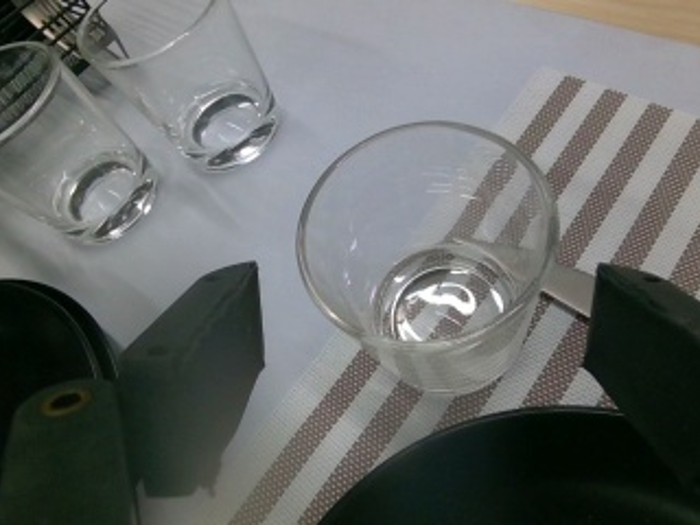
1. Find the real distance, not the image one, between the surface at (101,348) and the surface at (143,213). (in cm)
approximately 10.1 centimeters
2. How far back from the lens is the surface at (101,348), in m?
approximately 0.209 meters
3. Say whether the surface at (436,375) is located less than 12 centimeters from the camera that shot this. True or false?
false
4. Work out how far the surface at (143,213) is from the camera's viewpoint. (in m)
approximately 0.285 meters
